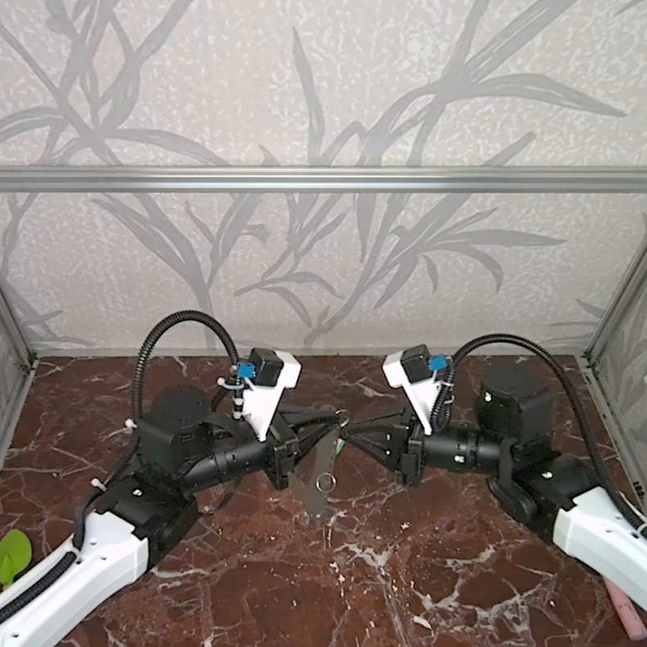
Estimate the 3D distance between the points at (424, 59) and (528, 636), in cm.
84.6
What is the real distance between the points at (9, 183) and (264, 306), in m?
0.491
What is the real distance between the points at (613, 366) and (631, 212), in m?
0.334
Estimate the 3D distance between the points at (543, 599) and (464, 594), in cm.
12.0
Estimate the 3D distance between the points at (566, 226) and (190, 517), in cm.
87.2
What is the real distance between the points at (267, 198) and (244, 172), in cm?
7.0
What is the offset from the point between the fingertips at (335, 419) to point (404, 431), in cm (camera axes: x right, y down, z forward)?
7.3, 1.3, -3.5
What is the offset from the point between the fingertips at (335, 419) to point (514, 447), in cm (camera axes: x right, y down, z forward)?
17.2, 2.6, -9.6
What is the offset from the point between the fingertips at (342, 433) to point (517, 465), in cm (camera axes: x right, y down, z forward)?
16.9, 2.9, -10.5
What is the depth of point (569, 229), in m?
1.068
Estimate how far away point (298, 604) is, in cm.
90.4
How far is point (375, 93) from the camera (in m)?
0.887
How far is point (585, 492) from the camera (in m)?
0.567
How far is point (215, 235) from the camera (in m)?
1.069
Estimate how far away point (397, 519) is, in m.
1.004
